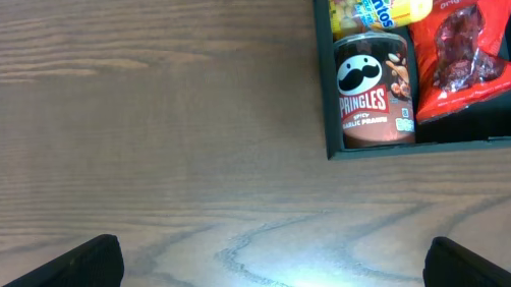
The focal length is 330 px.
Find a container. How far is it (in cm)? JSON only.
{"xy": [373, 76], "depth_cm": 28.3}
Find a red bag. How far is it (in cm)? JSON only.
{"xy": [465, 75], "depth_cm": 29.7}
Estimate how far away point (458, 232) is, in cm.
32.3
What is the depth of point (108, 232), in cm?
35.3
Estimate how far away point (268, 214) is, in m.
0.341
